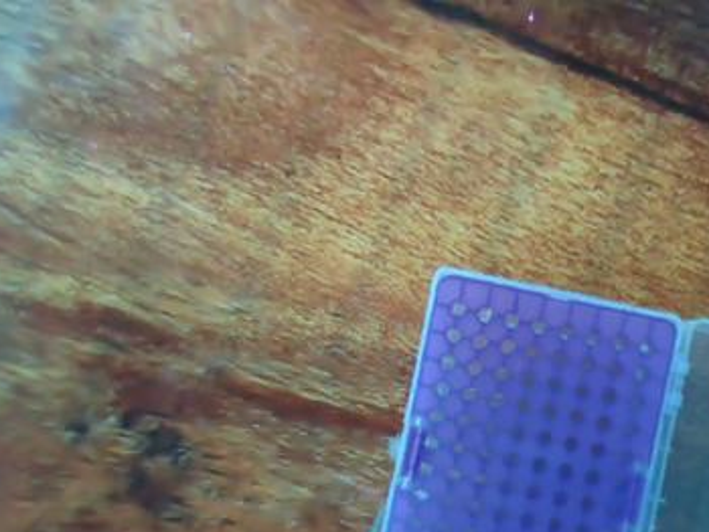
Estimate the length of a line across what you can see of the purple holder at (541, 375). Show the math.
Actual size ≈ 8.0 cm
Opposite edges: (403, 440), (648, 489)
Size in the image = √((648 - 403)² + (489 - 440)²) = 250 px
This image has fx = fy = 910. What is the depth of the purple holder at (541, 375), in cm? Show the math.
Distance from the camera = focal length × actual size / size in the image = 910 × 8.0 / 250 = 29.1 cm
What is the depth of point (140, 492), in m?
0.341
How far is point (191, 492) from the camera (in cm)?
34.1
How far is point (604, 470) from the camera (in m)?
0.294
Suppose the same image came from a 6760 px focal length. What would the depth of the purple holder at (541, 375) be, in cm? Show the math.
Distance from the camera = focal length × actual size / size in the image = 6760 × 8.0 / 250 = 216.3 cm
